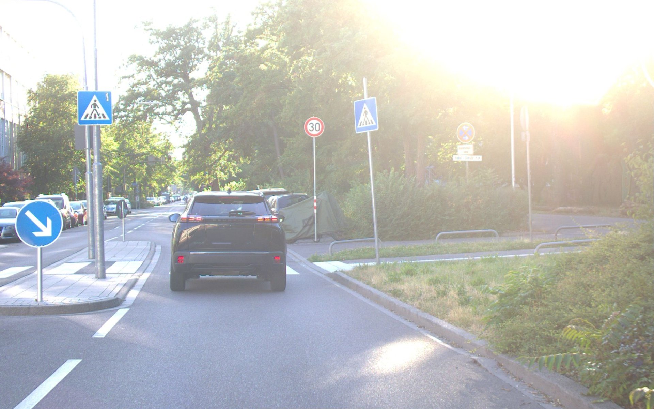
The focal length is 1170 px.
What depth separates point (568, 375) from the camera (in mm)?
8701

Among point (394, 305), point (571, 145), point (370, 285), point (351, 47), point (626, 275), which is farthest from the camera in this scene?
point (571, 145)

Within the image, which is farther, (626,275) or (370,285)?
(370,285)

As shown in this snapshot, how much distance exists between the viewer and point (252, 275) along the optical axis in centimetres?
1779

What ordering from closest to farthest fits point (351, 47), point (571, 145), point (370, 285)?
point (370, 285), point (351, 47), point (571, 145)

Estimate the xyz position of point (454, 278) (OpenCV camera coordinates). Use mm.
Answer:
(1898, 1138, 17077)

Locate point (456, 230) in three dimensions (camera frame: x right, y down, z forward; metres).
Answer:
(3.23, 0.74, 28.64)

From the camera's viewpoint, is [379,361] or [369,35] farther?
[369,35]

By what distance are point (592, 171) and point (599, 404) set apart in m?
60.9

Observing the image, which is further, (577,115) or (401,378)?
(577,115)

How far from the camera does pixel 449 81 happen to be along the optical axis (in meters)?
34.3

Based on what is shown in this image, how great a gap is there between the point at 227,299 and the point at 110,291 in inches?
79.5

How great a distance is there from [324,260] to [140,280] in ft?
23.5

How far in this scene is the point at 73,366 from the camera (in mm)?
9748

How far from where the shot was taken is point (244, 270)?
17328 millimetres

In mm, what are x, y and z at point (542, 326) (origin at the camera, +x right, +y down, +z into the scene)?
(1762, 1013, 9451)

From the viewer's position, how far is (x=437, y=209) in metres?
34.3

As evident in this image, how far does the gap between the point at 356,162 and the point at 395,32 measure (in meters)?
10.6

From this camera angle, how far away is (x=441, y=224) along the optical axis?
34.2m

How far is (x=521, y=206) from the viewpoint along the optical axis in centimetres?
3505

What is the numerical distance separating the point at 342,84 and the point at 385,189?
7577mm

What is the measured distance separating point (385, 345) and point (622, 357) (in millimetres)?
3302

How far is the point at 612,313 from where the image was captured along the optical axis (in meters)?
8.55
